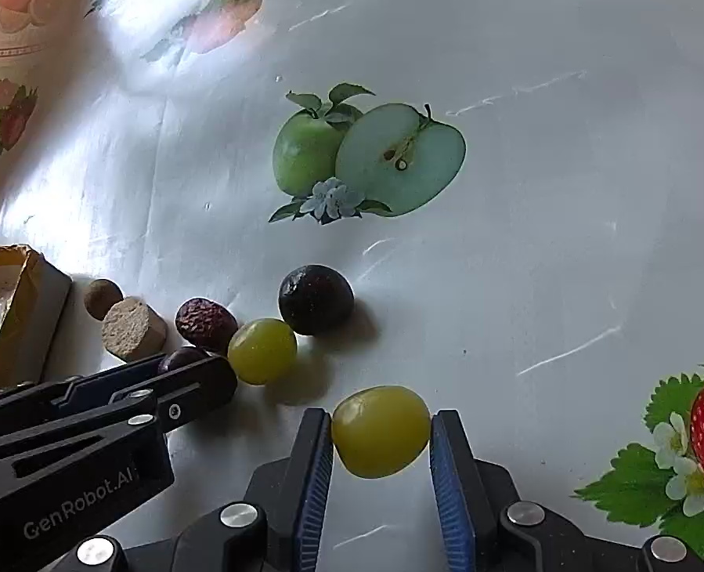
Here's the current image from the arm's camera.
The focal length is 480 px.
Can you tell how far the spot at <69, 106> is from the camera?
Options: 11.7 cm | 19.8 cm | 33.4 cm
33.4 cm

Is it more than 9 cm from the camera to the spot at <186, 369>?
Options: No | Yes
Yes

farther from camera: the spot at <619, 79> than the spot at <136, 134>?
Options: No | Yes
No

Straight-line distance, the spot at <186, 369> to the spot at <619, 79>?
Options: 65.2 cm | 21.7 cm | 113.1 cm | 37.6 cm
21.7 cm

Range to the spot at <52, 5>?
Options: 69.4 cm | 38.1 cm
38.1 cm

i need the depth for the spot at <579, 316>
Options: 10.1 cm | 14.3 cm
14.3 cm

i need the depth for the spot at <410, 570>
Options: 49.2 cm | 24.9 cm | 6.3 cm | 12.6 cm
12.6 cm

